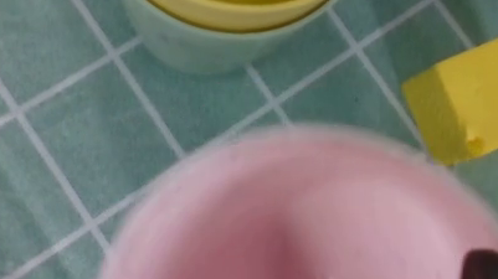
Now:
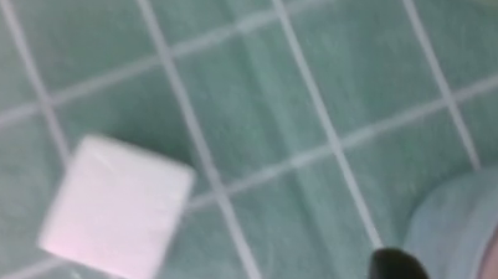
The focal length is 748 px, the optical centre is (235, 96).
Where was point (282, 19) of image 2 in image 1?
[19, 119]
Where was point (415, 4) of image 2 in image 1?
[138, 83]
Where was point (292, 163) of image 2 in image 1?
[53, 249]
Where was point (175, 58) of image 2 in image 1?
out of view
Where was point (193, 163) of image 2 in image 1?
out of view
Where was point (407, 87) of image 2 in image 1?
[148, 157]
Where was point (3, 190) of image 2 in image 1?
out of view
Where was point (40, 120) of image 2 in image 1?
out of view
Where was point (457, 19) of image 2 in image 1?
[177, 89]
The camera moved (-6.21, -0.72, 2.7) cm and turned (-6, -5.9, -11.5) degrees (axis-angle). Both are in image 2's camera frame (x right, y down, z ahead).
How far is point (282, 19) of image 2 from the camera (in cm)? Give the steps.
Same point in image 1: (19, 119)
Lens distortion: small
Without the rotation = (19, 119) rotated by (6, 5.9, 11.5) degrees = (107, 6)
Shift in x = 107 − 282 = -175 px
Pixels from centre = 107 − 235 = -128 px
Depth = (focal length × move right − pixels from centre × move ahead) / shift = (748 × (-6.21) − (-128) × 2.7) / (-175) = (-4645.08 − (-345.6)) / (-175) = -4299.48 / (-175) = 24.6 cm
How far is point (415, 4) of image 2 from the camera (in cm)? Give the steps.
Same point in image 1: (138, 83)
Lens distortion: small
Without the rotation = (138, 83) rotated by (6, 5.9, 11.5) degrees = (227, -6)
Shift in x = 227 − 415 = -188 px
Pixels from centre = 227 − 235 = -8 px
Depth = (focal length × move right − pixels from centre × move ahead) / shift = (748 × (-6.21) − (-8) × 2.7) / (-188) = (-4645.08 − (-21.6)) / (-188) = -4623.48 / (-188) = 24.6 cm
